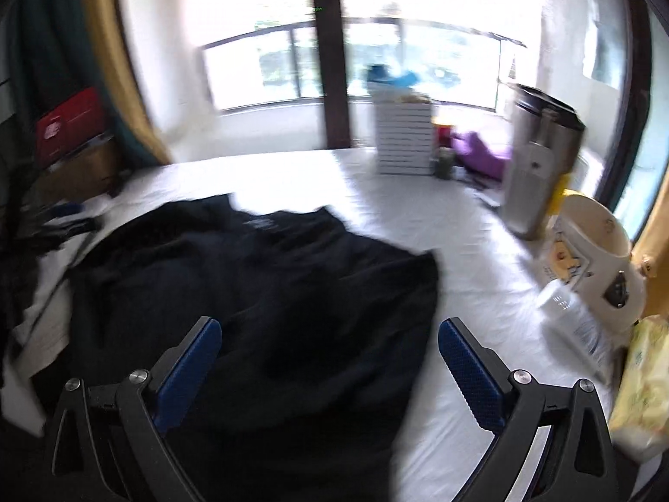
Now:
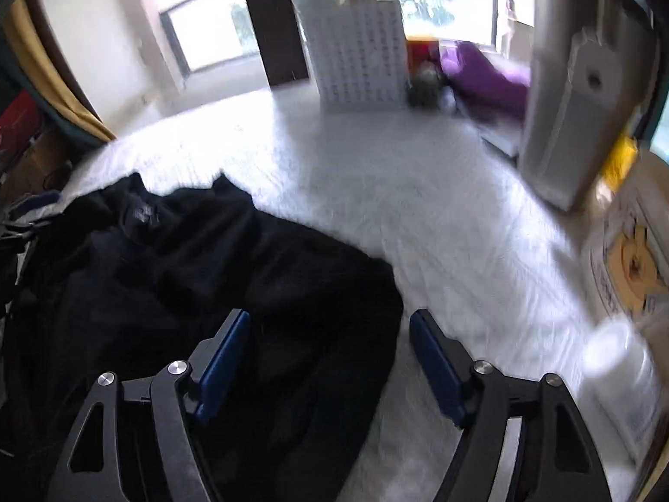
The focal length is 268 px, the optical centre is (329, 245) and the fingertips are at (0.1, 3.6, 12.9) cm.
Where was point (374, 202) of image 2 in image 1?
[416, 231]
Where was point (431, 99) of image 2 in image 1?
[448, 170]
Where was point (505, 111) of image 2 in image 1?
[492, 179]
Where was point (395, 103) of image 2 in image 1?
[425, 171]
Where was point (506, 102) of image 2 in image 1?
[493, 174]
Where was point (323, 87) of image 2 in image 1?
[380, 156]
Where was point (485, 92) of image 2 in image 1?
[481, 168]
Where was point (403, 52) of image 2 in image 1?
[432, 137]
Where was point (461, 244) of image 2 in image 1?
[464, 253]
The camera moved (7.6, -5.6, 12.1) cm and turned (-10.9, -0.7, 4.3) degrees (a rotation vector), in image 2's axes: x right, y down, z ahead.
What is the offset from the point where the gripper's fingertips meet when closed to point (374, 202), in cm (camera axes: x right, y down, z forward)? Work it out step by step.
Same point in image 1: (416, 231)
Lens distortion: too large to triangulate
Depth ≈ 18.8 cm
Right of the camera ≈ 3.3 cm
Down from the camera ≈ -3.1 cm
From the fingertips = (right, down, depth) - fingertips = (3.3, -3.1, 18.8) - (0.1, 3.6, 12.9) = (3.2, -6.7, 5.9) cm
Between the fingers? no
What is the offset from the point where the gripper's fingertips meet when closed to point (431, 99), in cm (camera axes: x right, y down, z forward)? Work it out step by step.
Same point in image 1: (448, 170)
Lens distortion: too large to triangulate
Depth ≈ 22.6 cm
Right of the camera ≈ 10.3 cm
Down from the camera ≈ -14.8 cm
From the fingertips = (right, down, depth) - fingertips = (10.3, -14.8, 22.6) - (0.1, 3.6, 12.9) = (10.2, -18.4, 9.7) cm
Between the fingers? no
